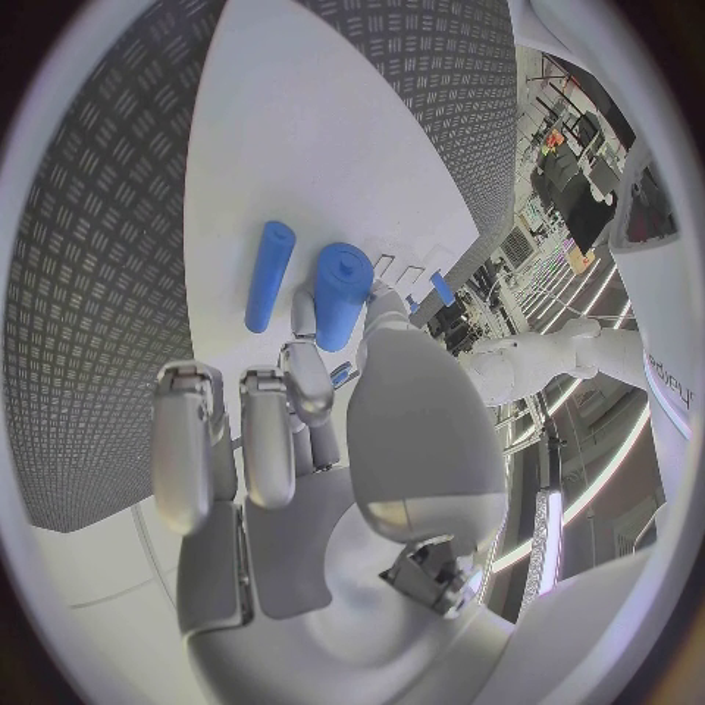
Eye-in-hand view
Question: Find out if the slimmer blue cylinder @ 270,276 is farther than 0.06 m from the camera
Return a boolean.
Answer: True

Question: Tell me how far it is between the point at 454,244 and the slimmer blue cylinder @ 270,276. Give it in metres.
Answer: 0.256 m.

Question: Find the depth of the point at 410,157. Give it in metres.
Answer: 0.093 m.

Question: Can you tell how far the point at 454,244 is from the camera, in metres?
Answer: 0.237 m.

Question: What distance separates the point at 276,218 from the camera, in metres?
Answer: 0.081 m.

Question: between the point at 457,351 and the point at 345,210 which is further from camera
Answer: The point at 457,351.

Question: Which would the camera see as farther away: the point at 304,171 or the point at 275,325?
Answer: The point at 275,325.

